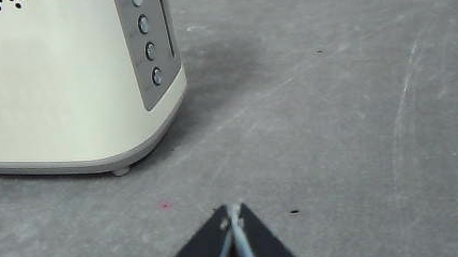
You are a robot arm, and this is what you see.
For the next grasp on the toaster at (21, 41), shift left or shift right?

left

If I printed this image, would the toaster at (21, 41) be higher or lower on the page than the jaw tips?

higher

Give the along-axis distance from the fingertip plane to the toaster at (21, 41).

approx. 7.7 in

